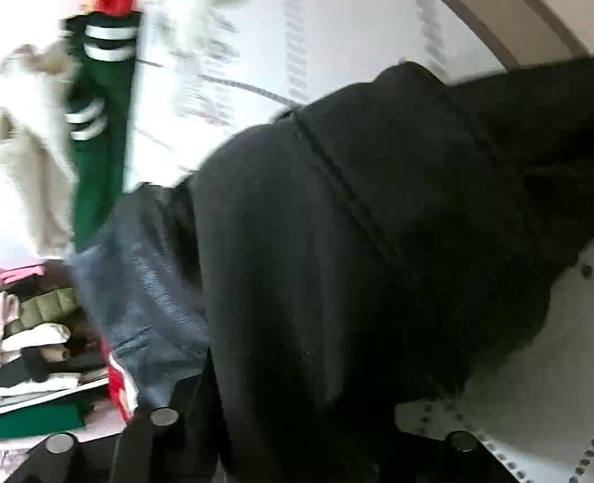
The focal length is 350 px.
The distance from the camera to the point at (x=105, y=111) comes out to 333 mm.
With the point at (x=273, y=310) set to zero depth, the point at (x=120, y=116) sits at 258 mm.
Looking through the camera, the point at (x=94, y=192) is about 376 mm away.
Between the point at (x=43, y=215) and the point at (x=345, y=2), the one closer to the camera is the point at (x=345, y=2).
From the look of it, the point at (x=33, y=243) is 390 mm from the camera.
